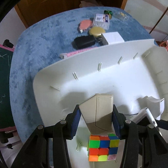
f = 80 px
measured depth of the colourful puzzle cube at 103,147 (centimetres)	11
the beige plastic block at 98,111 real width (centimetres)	4
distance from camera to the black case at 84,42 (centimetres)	19
